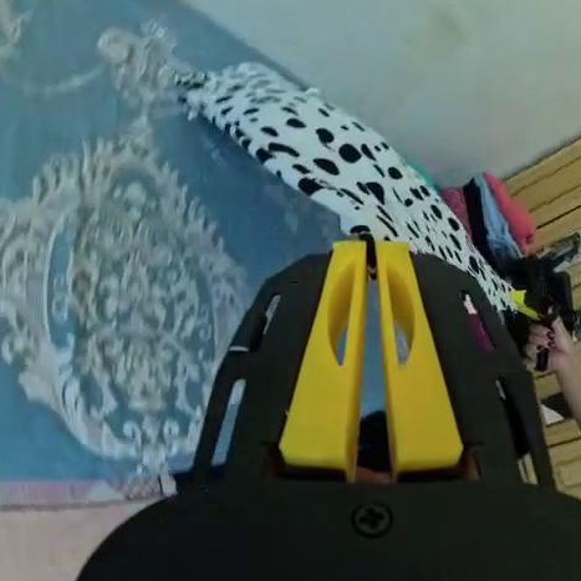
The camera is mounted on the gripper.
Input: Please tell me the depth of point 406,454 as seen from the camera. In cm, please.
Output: 6.3
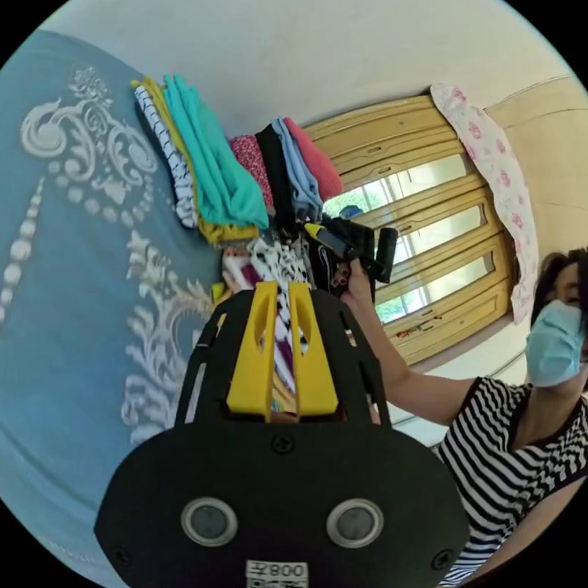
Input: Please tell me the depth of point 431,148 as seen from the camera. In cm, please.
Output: 107.0
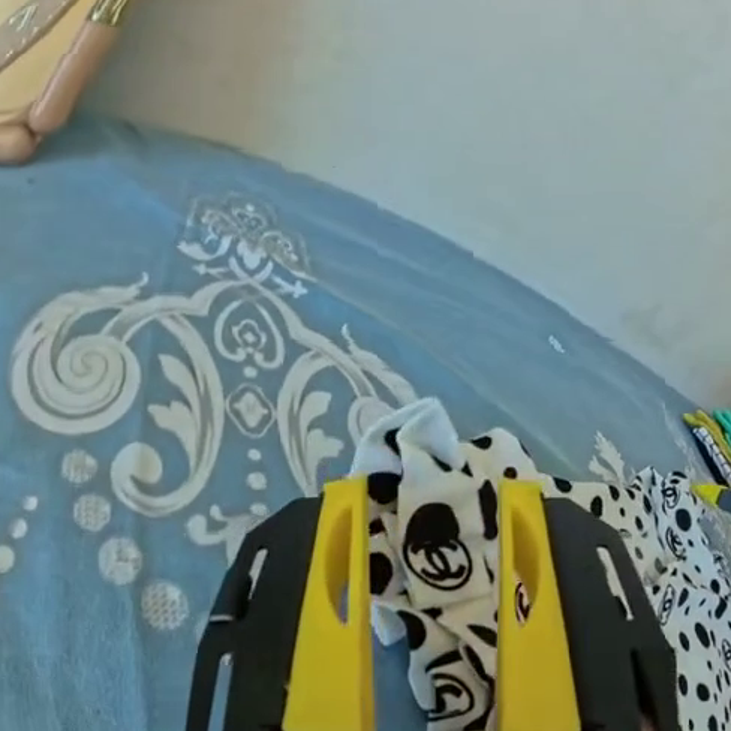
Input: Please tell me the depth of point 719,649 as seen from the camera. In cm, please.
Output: 30.4
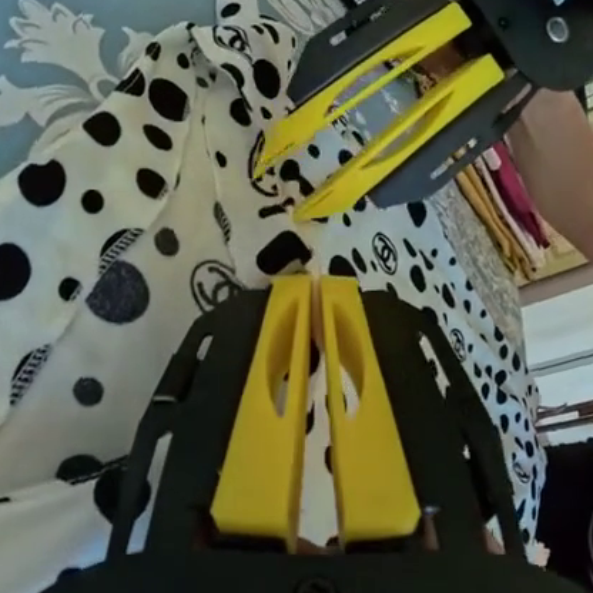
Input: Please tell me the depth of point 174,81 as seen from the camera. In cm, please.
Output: 23.2
